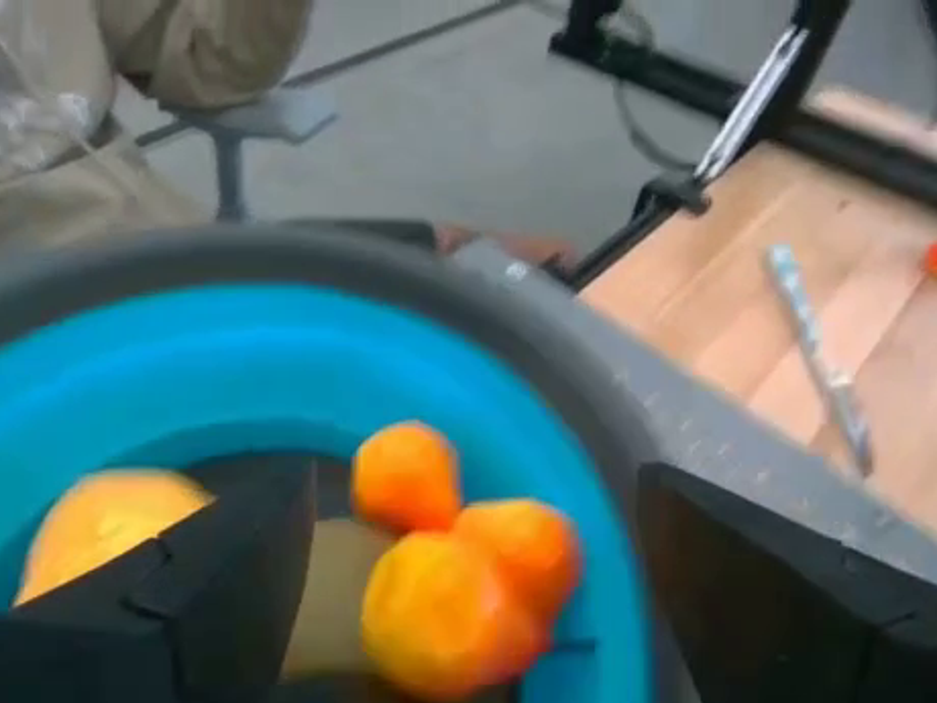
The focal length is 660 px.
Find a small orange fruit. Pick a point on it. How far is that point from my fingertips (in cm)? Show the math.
Where the fingertips would meet: at (490, 484), depth: about 10.9 cm
Small orange fruit: at (520, 530), depth: about 15.2 cm
Forward = object depth - fingertip depth = 15.2 - 10.9 = 4.3 cm
Right of the fingertips: about 1.1 cm
Down from the fingertips: about 1.8 cm
Straight-line distance = sqrt(forward^2 + right^2 + down^2) = sqrt(4.3^2 + 1.1^2 + 1.8^2) = 4.8 cm
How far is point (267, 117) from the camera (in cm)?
82.3
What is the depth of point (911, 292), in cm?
54.7
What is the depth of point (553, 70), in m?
2.69
